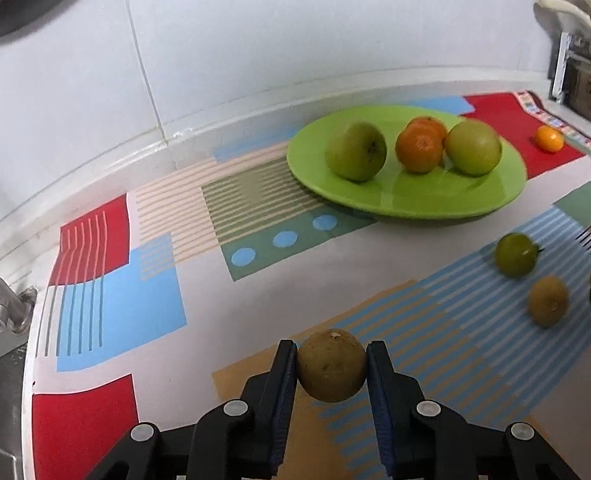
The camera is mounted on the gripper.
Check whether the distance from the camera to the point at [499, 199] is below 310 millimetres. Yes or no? yes
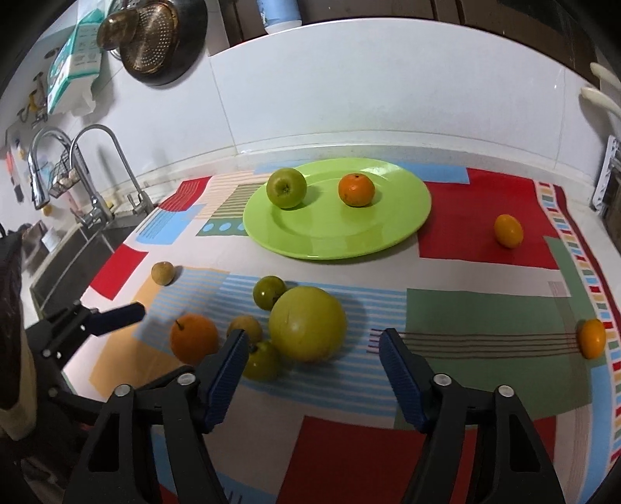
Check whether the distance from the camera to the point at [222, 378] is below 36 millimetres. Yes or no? no
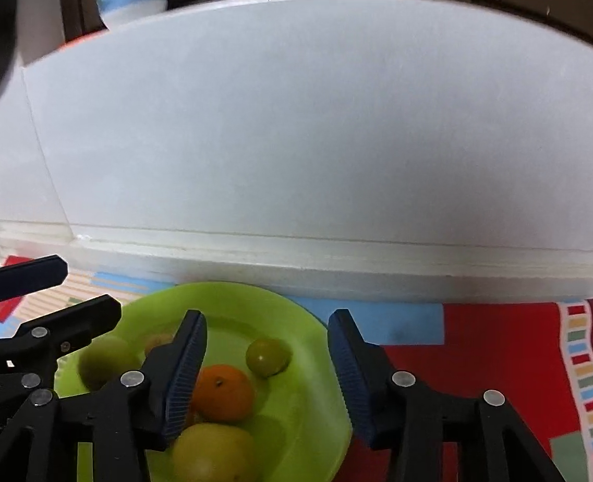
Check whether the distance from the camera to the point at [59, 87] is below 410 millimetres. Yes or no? yes
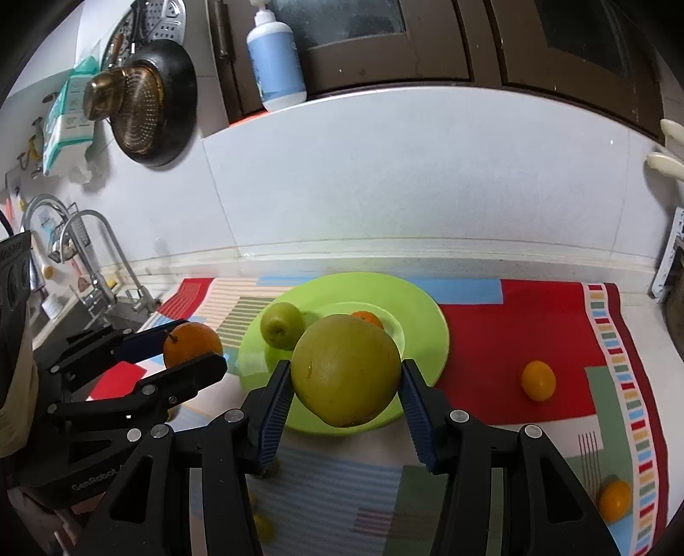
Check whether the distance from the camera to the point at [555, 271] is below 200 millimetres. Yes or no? no
